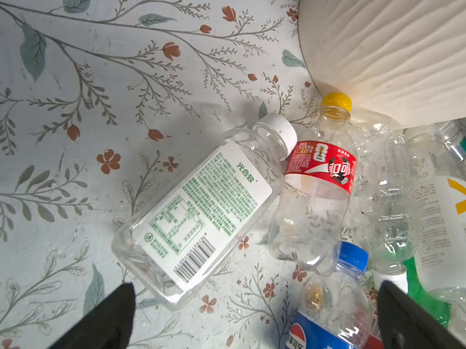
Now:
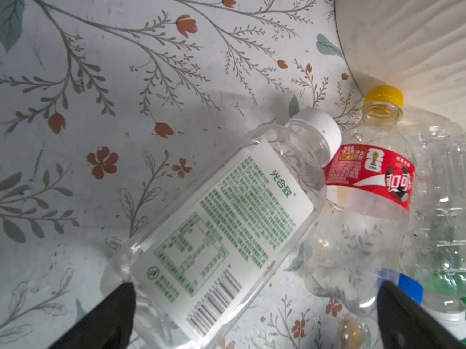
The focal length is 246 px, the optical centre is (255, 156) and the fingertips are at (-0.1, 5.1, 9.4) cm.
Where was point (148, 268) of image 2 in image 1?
[144, 234]
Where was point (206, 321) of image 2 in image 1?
[188, 272]
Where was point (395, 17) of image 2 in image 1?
[339, 37]
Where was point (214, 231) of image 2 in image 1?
[193, 208]
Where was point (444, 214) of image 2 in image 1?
[383, 194]
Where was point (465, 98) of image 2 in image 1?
[397, 100]
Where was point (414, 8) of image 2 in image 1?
[352, 31]
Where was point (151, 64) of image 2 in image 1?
[144, 83]
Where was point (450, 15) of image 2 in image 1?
[375, 37]
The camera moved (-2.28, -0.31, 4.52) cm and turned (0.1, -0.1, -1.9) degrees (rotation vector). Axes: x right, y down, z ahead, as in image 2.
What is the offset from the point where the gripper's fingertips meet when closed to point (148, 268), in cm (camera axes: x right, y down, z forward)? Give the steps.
Same point in image 1: (144, 234)
Lens distortion: small
Corrected for the turn = (144, 234) rotated by (-0.1, 0.1, 1.9) degrees = (142, 231)
Disparity in y = 231 - 268 = -37 px
Pixels from centre = 231 - 156 = 75 px
Depth = (focal length · move down - pixels from centre · move ahead) / disparity = (246 · (-0.31) - 75 · 4.52) / (-37) = (-76.26 - 339) / (-37) = -415.26 / (-37) = 11.2 cm
Right of the camera ≈ -4.9 cm
Down from the camera ≈ 4.8 cm
From the fingertips = (right, down, depth) - fingertips = (-4.9, 4.8, 11.2) - (-0.1, 5.1, 9.4) = (-4.8, -0.3, 1.8) cm
Would the fingertips close on that exact spot? no
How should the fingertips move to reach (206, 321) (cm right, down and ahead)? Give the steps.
Same point in image 1: (188, 272)
Lens distortion: small
Corrected for the turn = (188, 272) rotated by (-0.1, 0.1, 1.9) degrees = (185, 270)
Disparity in y = 270 - 321 = -51 px
Pixels from centre = 270 - 156 = 114 px
Depth = (focal length · move down - pixels from centre · move ahead) / disparity = (246 · (-0.31) - 114 · 4.52) / (-51) = (-76.26 - 515.28) / (-51) = -591.54 / (-51) = 11.6 cm
Right of the camera ≈ -2.3 cm
Down from the camera ≈ 7.3 cm
From the fingertips = (right, down, depth) - fingertips = (-2.3, 7.3, 11.6) - (-0.1, 5.1, 9.4) = (-2.2, 2.2, 2.2) cm
Would the fingertips close on that exact spot? no
